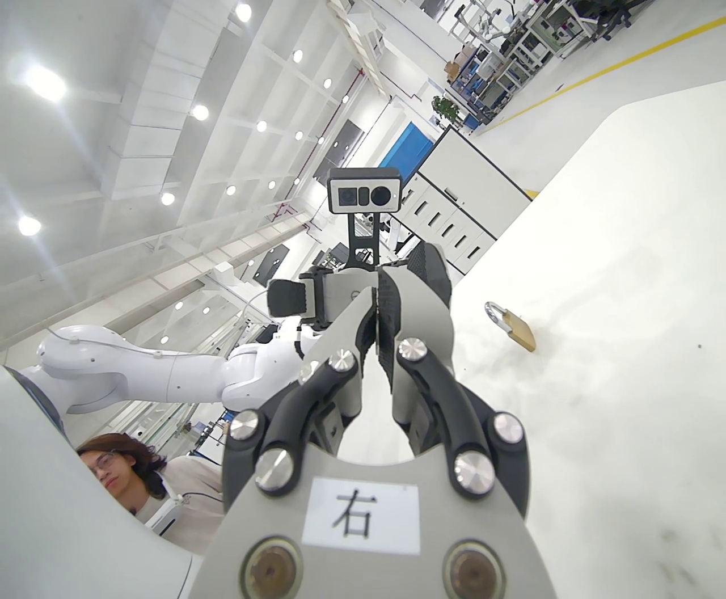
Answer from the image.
<question>How far is the surface at (176,263) beyond the surface at (576,188) as seen from the camera? Reply in plain English.</question>
<answer>Estimated 14.2 ft.</answer>
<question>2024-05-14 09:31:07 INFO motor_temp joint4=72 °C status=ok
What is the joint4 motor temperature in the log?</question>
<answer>72 °C</answer>
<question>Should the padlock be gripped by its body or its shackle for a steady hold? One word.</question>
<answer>Body</answer>
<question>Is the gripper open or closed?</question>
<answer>It looks closed.</answer>
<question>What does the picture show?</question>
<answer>A robot gripper is beside a white table with a brass padlock on it, with a white robot arm, a person with glasses and a bright workshop in the background.</answer>
<question>How far away does the surface at (142,129) sit from the point where this was shot? Reply in plain English.</question>
<answer>Around 9.0 ft.</answer>
